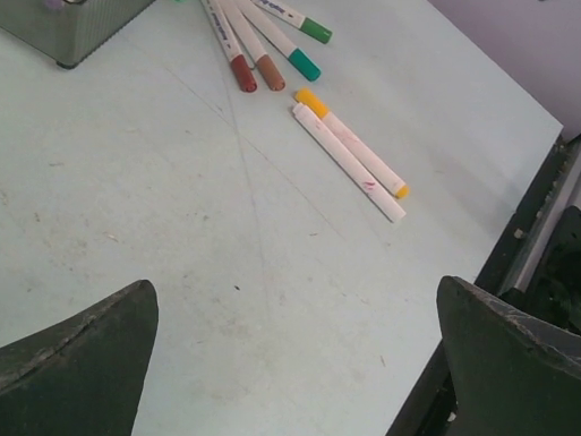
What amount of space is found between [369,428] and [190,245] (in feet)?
0.487

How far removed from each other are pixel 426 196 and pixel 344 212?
3.71 inches

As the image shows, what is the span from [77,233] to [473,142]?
0.395 metres

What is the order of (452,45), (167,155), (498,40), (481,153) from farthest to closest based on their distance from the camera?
(498,40), (452,45), (481,153), (167,155)

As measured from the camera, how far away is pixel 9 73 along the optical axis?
0.301 metres

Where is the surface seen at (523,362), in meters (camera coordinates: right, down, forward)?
(0.044, 0.027, 0.090)

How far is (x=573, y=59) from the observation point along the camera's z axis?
2.044ft

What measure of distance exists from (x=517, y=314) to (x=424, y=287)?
0.253 meters

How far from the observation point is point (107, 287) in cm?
25.4

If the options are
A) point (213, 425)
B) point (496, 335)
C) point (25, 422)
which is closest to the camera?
point (25, 422)

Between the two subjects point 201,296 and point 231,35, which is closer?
point 201,296

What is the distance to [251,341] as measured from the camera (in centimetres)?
27.3

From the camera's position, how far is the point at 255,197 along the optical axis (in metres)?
0.331

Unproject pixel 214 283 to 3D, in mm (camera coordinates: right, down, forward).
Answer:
(-44, 38, 282)

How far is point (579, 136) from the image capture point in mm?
653

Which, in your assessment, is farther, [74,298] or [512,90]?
[512,90]

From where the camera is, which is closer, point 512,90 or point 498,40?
point 512,90

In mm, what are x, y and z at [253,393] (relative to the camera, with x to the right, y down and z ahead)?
(-20, 93, 256)

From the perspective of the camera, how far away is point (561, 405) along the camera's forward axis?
77 mm

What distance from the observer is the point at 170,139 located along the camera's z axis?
327mm

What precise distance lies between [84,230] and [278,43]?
252mm

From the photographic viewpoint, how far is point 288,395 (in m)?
0.264

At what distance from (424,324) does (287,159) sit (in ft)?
0.508
